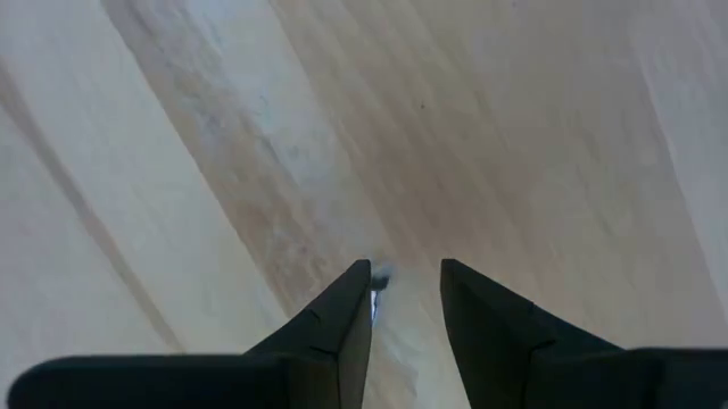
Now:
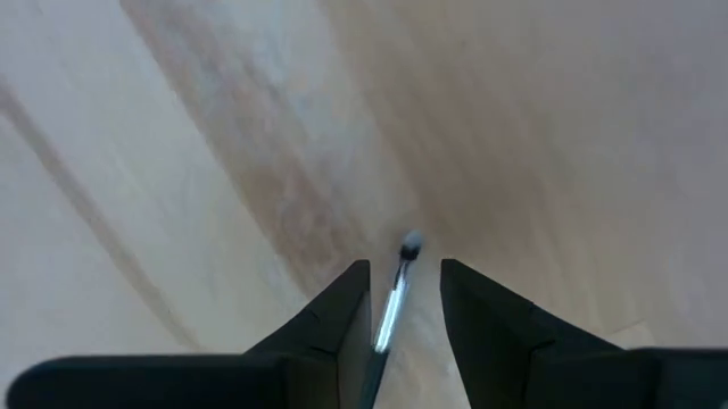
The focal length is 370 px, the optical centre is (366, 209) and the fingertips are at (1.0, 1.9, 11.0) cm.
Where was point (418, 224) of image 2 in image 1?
[388, 252]
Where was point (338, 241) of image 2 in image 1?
[318, 270]
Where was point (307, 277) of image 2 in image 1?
[291, 301]
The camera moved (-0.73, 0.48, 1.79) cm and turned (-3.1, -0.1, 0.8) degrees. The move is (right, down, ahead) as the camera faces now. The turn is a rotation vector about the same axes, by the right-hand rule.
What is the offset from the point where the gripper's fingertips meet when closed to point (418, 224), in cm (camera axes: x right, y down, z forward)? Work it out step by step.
In image 1: (388, 252)
Lens distortion: small
Without the rotation = (388, 252) rotated by (3.1, 0.1, -0.8) degrees = (389, 232)
Disparity in x = 389 - 418 = -29 px
Pixels from centre = 389 - 366 = 23 px
Depth = (focal length * move right - pixels from centre * move ahead) / disparity = (370 * (-0.73) - 23 * 1.79) / (-29) = (-270.1 - 41.17) / (-29) = -311.27 / (-29) = 10.7 cm
Right of the camera = (x - centre x) * depth / focal length = (418 - 366) * 10.7 / 370 = 1.5 cm
Down from the camera = (y - centre y) * depth / focal length = (224 - 209) * 10.7 / 370 = 0.4 cm
From the fingertips = (right, down, depth) - fingertips = (1.5, 0.4, 10.7) - (1.0, 1.9, 11.0) = (0.5, -1.5, -0.3) cm
Between the fingers? maybe
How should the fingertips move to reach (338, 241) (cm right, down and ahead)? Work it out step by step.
In image 1: (318, 270)
Lens distortion: small
Without the rotation = (318, 270) rotated by (3.1, 0.1, -0.8) degrees = (320, 250)
Disparity in x = 320 - 338 = -18 px
Pixels from centre = 320 - 366 = -46 px
Depth = (focal length * move right - pixels from centre * move ahead) / disparity = (370 * (-0.73) - (-46) * 1.79) / (-18) = (-270.1 - (-82.34)) / (-18) = -187.76 / (-18) = 10.4 cm
Right of the camera = (x - centre x) * depth / focal length = (338 - 366) * 10.4 / 370 = -0.8 cm
Down from the camera = (y - centre y) * depth / focal length = (241 - 209) * 10.4 / 370 = 0.9 cm
From the fingertips = (right, down, depth) - fingertips = (-0.8, 0.9, 10.4) - (1.0, 1.9, 11.0) = (-1.8, -1.0, -0.6) cm
Between the fingers? maybe
